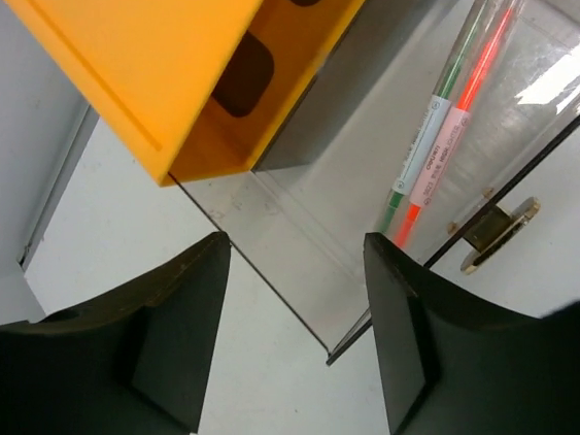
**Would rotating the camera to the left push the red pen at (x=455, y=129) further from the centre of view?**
yes

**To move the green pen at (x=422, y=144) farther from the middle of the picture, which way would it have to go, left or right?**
right

